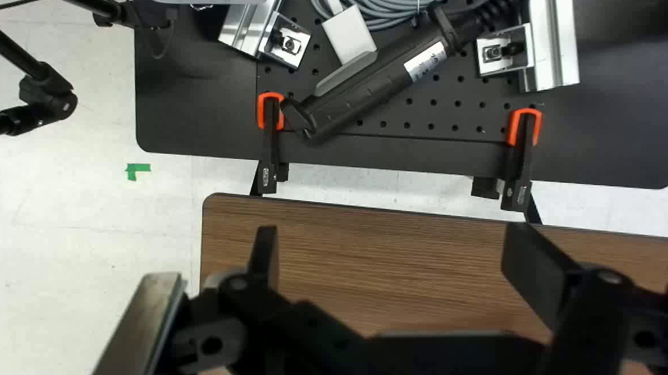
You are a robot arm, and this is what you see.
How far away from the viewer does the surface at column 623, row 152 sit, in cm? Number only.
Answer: 51.5
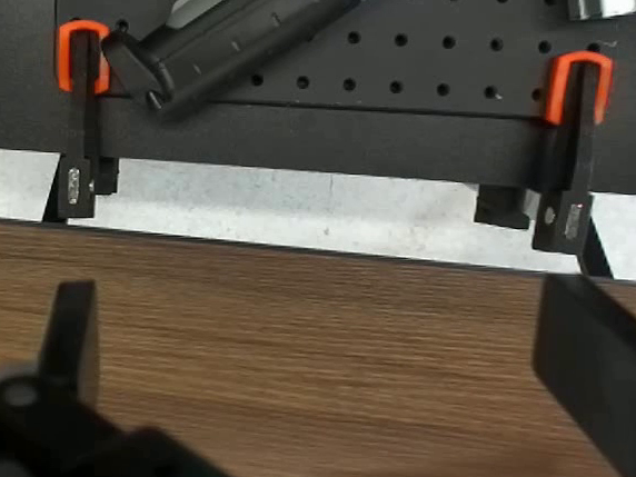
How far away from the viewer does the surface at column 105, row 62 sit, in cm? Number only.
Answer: 50.1
